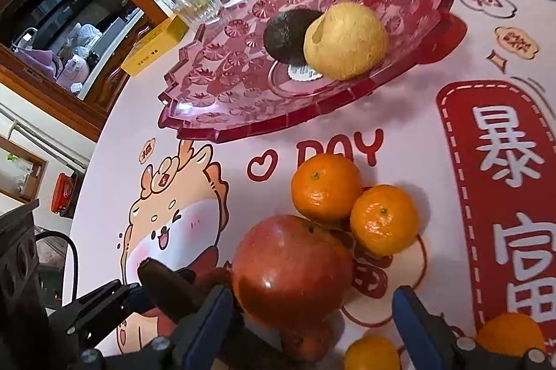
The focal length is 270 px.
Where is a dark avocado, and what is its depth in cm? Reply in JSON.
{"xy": [283, 37], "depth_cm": 20.5}
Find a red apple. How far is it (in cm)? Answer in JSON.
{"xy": [293, 271], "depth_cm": 12.1}
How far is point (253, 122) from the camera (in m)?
0.145
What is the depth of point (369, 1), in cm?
21.0
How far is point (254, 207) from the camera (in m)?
0.211
